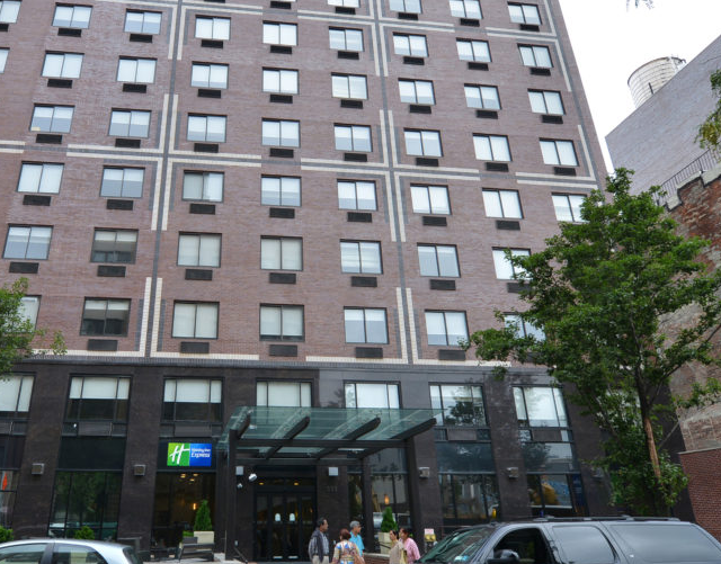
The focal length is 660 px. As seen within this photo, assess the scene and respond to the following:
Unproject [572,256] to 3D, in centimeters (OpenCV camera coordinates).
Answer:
(559, -72, 1823)

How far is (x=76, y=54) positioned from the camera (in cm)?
3039

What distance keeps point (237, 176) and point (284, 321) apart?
7179 mm

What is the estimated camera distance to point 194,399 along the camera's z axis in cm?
2549

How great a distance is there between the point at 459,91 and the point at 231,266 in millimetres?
15397

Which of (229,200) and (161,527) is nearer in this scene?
(161,527)

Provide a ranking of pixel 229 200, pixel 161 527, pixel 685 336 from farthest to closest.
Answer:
1. pixel 229 200
2. pixel 161 527
3. pixel 685 336

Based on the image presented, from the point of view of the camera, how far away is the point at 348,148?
31.4m

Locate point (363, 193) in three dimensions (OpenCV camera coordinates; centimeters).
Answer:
(8, -415, 3053)

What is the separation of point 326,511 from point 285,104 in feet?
60.9

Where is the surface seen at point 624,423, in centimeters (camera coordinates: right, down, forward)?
(629, 338, 1687)

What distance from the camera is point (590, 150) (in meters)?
34.5

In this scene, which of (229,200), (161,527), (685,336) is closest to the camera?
(685,336)

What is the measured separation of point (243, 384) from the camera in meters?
26.0

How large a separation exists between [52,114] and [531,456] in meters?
25.7

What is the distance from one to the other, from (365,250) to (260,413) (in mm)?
11740

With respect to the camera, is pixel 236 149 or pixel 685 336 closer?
pixel 685 336

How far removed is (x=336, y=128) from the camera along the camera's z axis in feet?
104

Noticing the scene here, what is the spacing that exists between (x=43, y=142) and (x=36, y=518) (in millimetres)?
15863

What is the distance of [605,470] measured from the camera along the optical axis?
58.2 ft

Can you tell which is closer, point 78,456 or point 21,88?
point 78,456

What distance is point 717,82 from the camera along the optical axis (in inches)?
297

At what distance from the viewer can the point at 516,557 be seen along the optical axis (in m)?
9.32
